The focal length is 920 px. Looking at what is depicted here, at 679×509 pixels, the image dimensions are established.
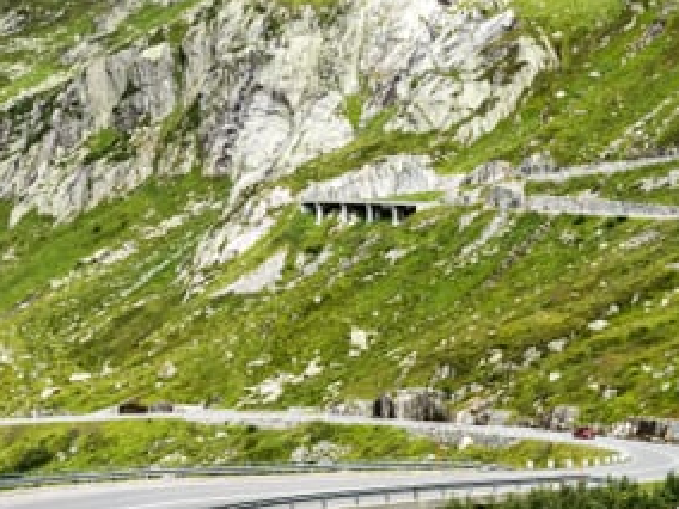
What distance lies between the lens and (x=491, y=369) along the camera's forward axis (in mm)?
78289

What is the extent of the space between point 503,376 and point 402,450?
1243cm

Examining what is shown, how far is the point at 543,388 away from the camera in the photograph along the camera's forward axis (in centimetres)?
7125

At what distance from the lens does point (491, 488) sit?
147 feet

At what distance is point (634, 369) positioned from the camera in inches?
2664

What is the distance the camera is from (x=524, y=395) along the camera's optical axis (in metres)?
71.5

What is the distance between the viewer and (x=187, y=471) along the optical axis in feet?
194

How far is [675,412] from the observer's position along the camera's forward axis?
6027 cm

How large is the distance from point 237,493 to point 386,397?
2914cm

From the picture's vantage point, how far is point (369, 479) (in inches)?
2198

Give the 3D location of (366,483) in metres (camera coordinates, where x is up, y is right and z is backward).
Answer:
(-13.46, 1.64, -53.08)

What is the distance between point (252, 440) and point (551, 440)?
28.7 metres

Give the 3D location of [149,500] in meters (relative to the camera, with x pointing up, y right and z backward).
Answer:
(-13.04, -9.98, -48.33)

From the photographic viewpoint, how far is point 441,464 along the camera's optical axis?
197 ft

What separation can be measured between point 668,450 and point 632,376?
12.0 m

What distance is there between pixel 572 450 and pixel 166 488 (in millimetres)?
25205

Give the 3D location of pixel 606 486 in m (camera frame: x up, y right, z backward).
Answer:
(-10.83, 12.44, -41.80)

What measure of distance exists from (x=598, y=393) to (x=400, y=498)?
2791 centimetres
